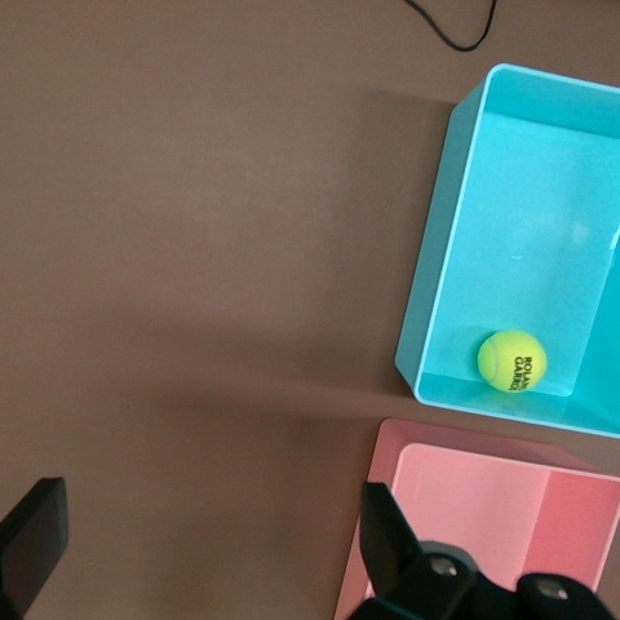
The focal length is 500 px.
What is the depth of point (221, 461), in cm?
59.9
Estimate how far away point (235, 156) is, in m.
0.55
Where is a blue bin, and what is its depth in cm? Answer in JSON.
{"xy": [541, 239], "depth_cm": 56.7}
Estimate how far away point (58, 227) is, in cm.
55.7
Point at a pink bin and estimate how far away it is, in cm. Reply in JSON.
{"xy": [527, 509], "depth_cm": 61.5}
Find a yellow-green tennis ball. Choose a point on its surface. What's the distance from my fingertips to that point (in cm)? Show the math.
Where the fingertips would meet: pixel (218, 494), depth: about 16.4 cm
Yellow-green tennis ball: pixel (510, 355), depth: about 53.2 cm
Forward = object depth - fingertip depth = 53.2 - 16.4 = 36.8 cm
Right of the fingertips: about 28.8 cm
Down from the fingertips: about -1.3 cm
Distance = sqrt(forward^2 + right^2 + down^2) = sqrt(36.8^2 + 28.8^2 + (-1.3)^2) = 46.7 cm
